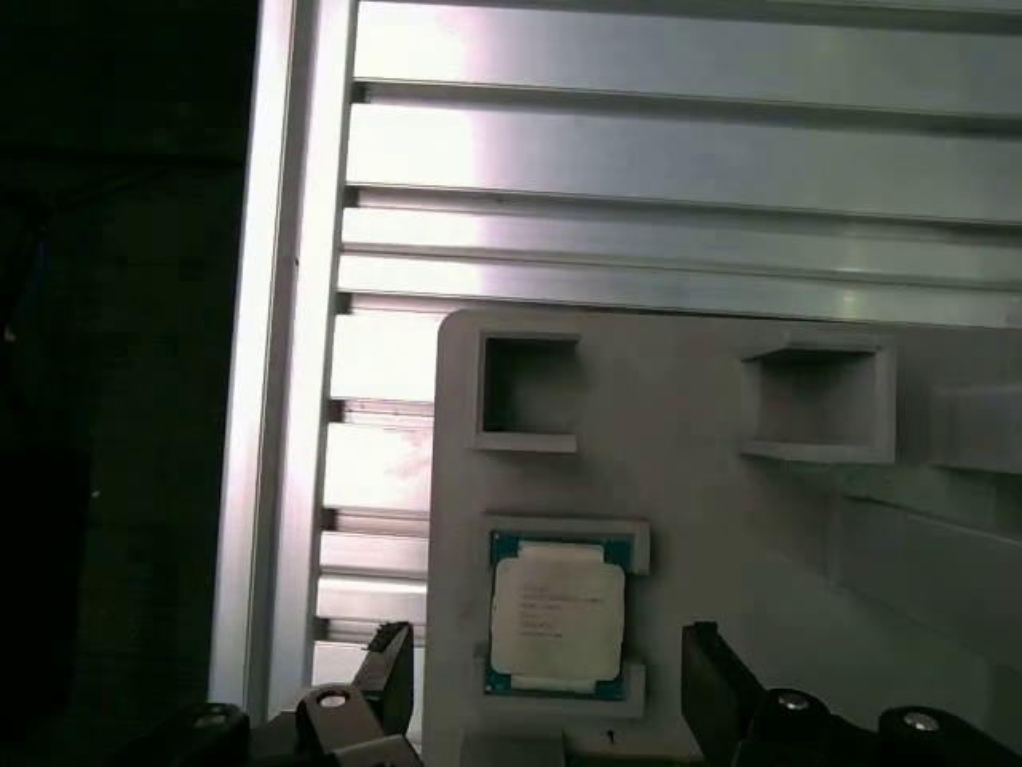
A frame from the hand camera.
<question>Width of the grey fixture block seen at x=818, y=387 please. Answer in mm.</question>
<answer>about 49 mm</answer>
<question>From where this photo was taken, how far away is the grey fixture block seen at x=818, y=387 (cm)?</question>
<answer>about 21.8 cm</answer>
